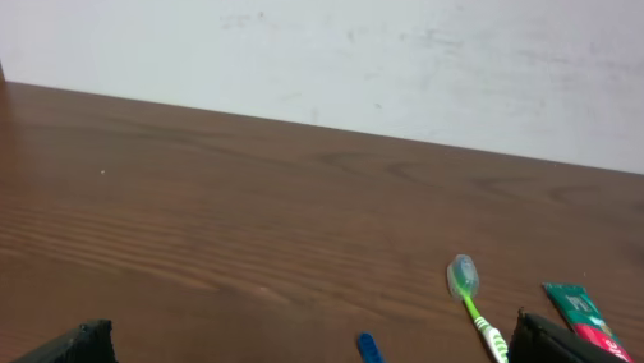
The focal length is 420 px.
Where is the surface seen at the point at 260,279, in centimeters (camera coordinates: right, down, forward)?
(-5.1, 8.1, 33.9)

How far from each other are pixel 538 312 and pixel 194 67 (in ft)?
1.708

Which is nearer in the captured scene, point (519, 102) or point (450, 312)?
point (450, 312)

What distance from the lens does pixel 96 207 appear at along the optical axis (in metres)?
0.392

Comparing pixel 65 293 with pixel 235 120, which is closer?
pixel 65 293

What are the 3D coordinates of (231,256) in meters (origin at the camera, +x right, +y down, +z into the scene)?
(-0.079, 0.066, 0.359)

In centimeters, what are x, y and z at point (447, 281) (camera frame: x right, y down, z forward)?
(11.0, 8.8, 36.5)

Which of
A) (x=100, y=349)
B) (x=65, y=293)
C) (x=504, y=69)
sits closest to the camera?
(x=100, y=349)

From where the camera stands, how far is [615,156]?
60.7 cm

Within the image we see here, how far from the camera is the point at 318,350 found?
0.288 m

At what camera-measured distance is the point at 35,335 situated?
26.6cm

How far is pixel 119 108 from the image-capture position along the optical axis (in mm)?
598

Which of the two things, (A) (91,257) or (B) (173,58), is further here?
(B) (173,58)

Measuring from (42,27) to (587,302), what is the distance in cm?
74.6

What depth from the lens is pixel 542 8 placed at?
0.522 m

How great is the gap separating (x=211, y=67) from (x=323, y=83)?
164 mm

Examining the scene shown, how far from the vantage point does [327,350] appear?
0.947 ft

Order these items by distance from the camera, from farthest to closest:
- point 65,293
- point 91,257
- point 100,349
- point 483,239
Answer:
point 483,239 → point 91,257 → point 65,293 → point 100,349

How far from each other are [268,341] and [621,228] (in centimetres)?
42.6

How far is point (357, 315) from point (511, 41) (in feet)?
1.380

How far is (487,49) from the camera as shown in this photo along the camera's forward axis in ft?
1.808

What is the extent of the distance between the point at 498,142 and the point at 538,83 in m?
0.093

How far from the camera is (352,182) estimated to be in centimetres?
49.5
